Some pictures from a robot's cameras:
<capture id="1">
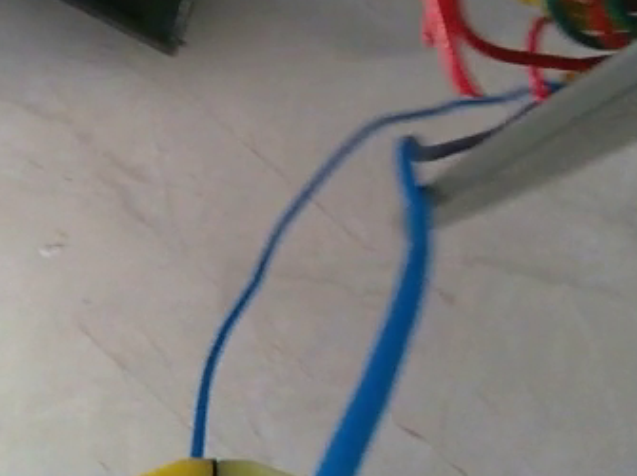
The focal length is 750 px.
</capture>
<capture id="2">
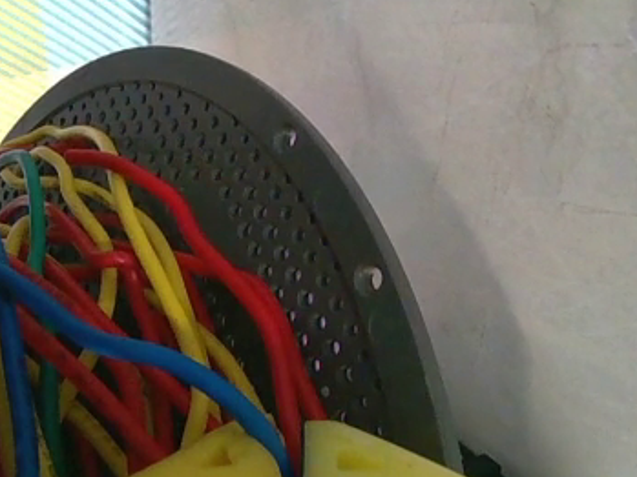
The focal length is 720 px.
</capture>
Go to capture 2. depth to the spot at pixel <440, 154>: 29.1 centimetres.
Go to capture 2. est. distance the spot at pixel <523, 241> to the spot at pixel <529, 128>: 4.4 centimetres.
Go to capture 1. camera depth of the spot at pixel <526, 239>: 31.6 centimetres.
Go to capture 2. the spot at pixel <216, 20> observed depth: 43.9 centimetres.
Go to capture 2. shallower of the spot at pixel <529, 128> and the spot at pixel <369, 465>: The spot at pixel <369, 465>.
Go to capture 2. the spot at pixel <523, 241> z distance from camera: 26.6 centimetres.
